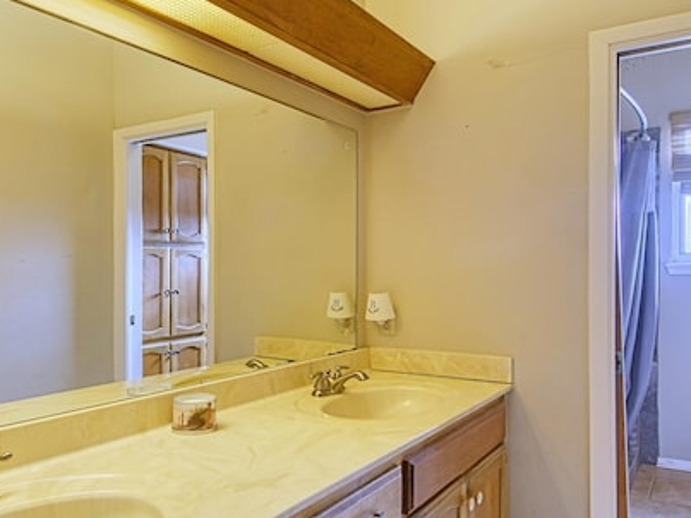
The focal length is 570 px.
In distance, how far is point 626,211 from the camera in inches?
109

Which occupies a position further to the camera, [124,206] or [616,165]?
[616,165]

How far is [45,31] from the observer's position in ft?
4.36

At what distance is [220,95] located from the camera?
1808mm

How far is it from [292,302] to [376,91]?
848mm

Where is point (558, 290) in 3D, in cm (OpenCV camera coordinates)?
(75, 11, 203)

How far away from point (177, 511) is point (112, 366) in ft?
2.02

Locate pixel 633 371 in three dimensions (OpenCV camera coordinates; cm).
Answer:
(154, 60, 309)

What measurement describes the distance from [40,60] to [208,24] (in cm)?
45

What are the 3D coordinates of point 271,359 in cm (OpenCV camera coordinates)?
(-26, 35, 202)

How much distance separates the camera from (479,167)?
7.15ft

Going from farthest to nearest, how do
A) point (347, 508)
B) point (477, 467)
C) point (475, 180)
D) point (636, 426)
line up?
point (636, 426) → point (475, 180) → point (477, 467) → point (347, 508)

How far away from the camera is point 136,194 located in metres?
1.55

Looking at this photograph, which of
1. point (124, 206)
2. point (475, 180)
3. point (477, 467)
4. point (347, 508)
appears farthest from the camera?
point (475, 180)

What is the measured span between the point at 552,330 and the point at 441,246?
1.69 feet

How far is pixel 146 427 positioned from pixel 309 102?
128 cm

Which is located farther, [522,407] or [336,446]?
[522,407]

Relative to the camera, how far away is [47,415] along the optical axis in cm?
126

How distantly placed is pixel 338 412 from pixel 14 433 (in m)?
1.01

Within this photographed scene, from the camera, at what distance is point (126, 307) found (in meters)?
1.52

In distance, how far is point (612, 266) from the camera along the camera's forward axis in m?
1.95

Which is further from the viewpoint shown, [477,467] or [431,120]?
[431,120]

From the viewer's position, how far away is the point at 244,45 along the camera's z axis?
67.6 inches
